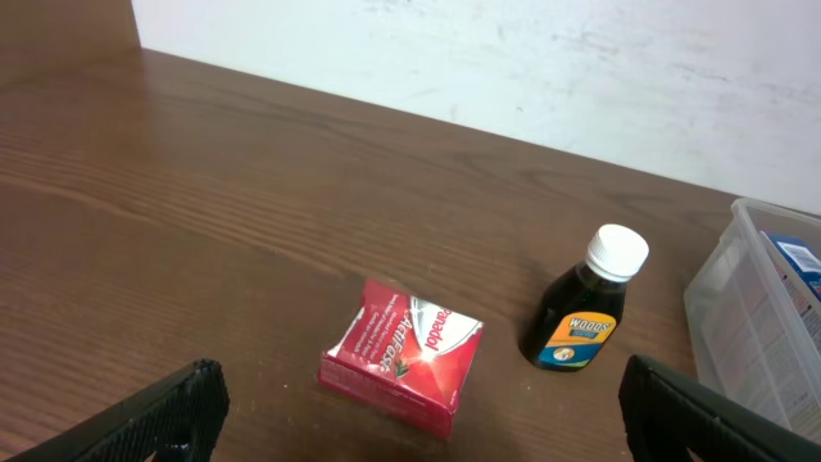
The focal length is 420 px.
* **the red box at (398, 363) width estimate:** 7.4 cm
* **depth reading for the container at (757, 354):** 26.1 cm
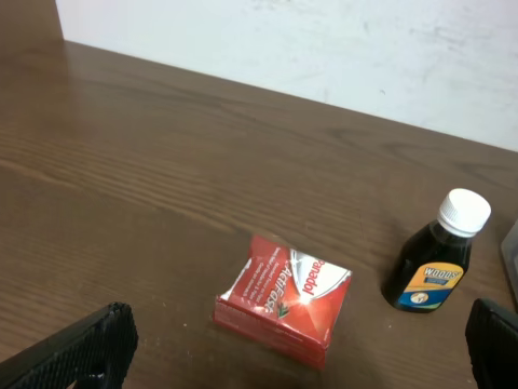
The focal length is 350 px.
* **depth reading for the small dark bottle at (431, 269):** 26.2 cm
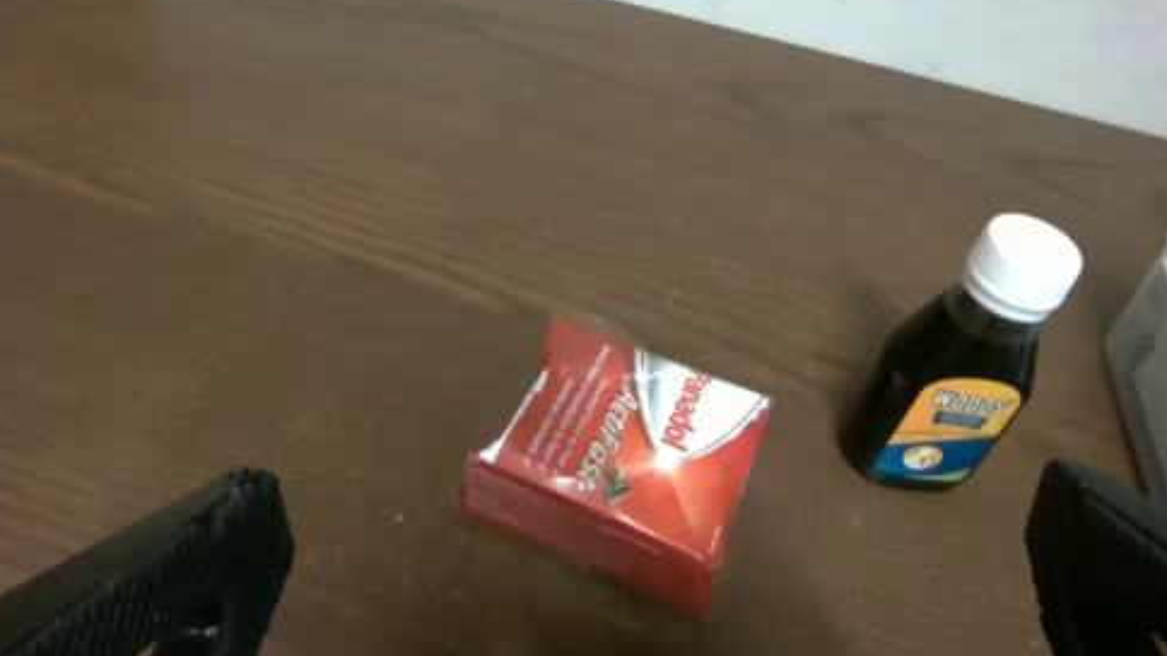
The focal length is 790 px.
* **depth reading for the white cap at (1023, 261):** 23.3 cm
